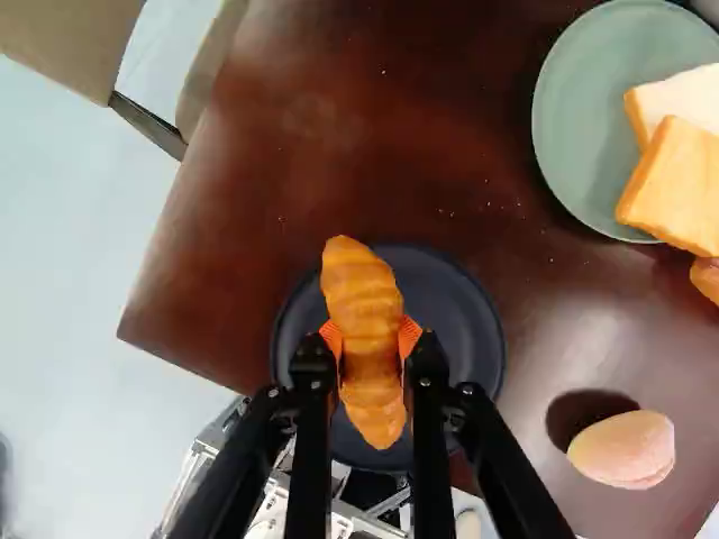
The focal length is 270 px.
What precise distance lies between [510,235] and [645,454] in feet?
0.85

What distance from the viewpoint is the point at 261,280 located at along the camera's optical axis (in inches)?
11.80

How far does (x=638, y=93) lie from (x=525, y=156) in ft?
0.40

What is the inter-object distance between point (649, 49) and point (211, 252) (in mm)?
519

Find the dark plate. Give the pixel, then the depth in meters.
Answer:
[472,326], 0.294 meters

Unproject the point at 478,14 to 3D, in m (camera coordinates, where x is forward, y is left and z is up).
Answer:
(0.278, -0.114, 0.281)

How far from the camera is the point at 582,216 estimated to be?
28.1 cm

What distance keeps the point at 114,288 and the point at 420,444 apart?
1.36 m

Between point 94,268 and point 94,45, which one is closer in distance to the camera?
point 94,45

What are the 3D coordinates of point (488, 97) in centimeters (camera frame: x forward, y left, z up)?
(28.5, -12.5, 19.5)

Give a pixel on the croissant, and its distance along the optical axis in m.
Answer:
(366, 303), 0.151 m

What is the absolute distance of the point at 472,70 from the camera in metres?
0.28

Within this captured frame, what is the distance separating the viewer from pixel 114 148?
3.175 feet

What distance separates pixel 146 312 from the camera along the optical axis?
30.4 cm

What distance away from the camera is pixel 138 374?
105.3 cm

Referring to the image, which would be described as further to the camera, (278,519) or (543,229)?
(278,519)

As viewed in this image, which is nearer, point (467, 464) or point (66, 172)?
point (467, 464)

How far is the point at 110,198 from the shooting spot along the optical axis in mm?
986

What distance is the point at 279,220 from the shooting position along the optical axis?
0.969ft
